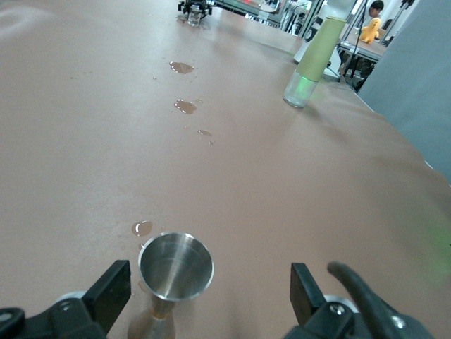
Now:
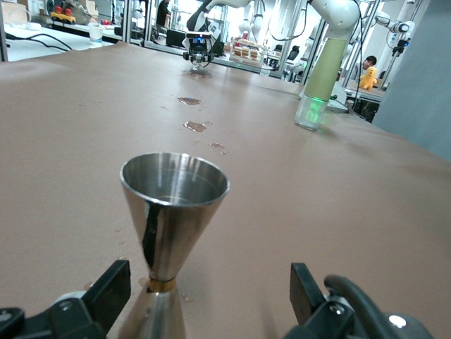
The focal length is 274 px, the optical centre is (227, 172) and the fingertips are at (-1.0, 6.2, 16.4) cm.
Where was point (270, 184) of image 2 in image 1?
[250, 181]
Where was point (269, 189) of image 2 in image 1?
[249, 187]
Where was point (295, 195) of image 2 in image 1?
[272, 193]
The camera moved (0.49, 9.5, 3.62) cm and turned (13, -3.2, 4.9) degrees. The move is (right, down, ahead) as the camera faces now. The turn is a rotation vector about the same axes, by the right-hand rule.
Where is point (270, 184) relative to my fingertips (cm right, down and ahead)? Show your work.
Same point in image 1: (250, 181)
Lens distortion: small
With the camera's turn undone = (250, 181) rotated by (-13, 3.2, -4.9) degrees = (270, 242)
Shift in y = 242 - 184 = 58 px
Pixels from centre = 242 - 172 = 70 px
Depth = (focal length × move down - pixels from centre × move ahead) / shift = (274 × 9.5 - 70 × 3.62) / 58 = (2603 - 253.4) / 58 = 2349.6 / 58 = 40.5 cm
Right of the camera = (x - centre x) × depth / focal length = (270 - 227) × 40.5 / 274 = 6.4 cm
Down from the camera = (y - centre y) × depth / focal length = (184 - 172) × 40.5 / 274 = 1.8 cm
From the fingertips = (right, down, depth) - fingertips = (6.4, 1.8, 40.5) - (-1.0, 6.2, 16.4) = (7.4, -4.4, 24.1) cm
Between the fingers? no
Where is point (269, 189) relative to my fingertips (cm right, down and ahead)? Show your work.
Same point in image 1: (249, 187)
Lens distortion: small
With the camera's turn undone = (249, 187) rotated by (-13, 3.2, -4.9) degrees = (270, 249)
Shift in y = 249 - 189 = 60 px
Pixels from centre = 249 - 172 = 77 px
Depth = (focal length × move down - pixels from centre × move ahead) / shift = (274 × 9.5 - 77 × 3.62) / 60 = (2603 - 278.74) / 60 = 2324.26 / 60 = 38.7 cm
Right of the camera = (x - centre x) × depth / focal length = (269 - 227) × 38.7 / 274 = 5.9 cm
Down from the camera = (y - centre y) × depth / focal length = (189 - 172) × 38.7 / 274 = 2.4 cm
From the fingertips = (right, down, depth) - fingertips = (5.9, 2.4, 38.7) - (-1.0, 6.2, 16.4) = (6.9, -3.8, 22.3) cm
Between the fingers? no
